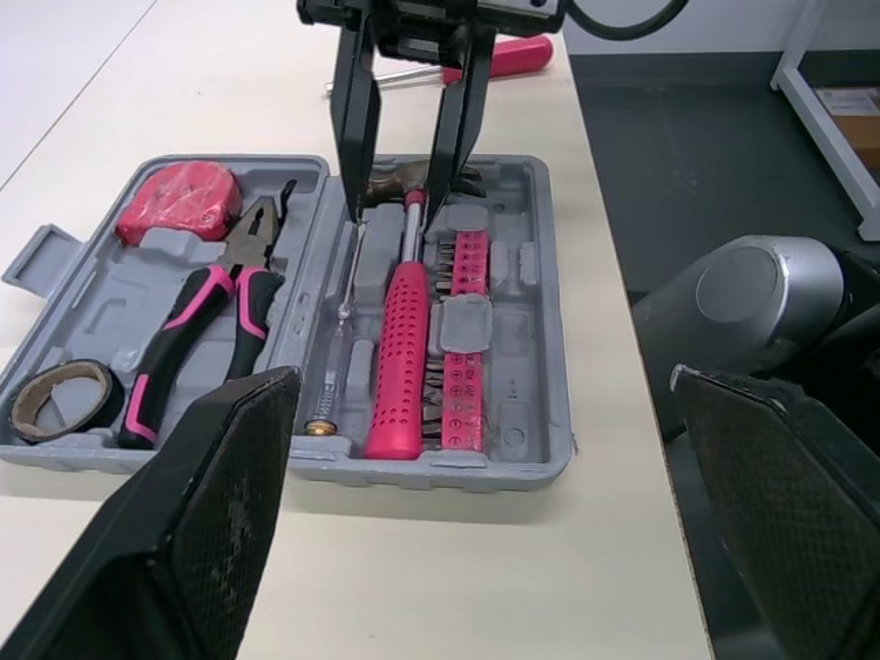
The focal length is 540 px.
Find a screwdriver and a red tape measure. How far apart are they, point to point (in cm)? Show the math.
Screwdriver: at (338, 349), depth: about 25.2 cm
Red tape measure: at (175, 198), depth: about 31.1 cm
Gap in the image plane: about 13.7 cm
Depth gap = 31.1 - 25.2 = 5.9 cm
Total distance = sqrt(gap in the image plane^2 + depth gap^2) = sqrt(13.7^2 + 5.9^2) = 14.9 cm
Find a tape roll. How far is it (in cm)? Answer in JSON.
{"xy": [62, 396], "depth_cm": 24.5}
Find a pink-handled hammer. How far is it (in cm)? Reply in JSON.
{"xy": [402, 344], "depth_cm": 24.3}
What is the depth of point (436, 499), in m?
0.218
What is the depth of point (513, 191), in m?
0.319
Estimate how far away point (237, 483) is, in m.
0.070
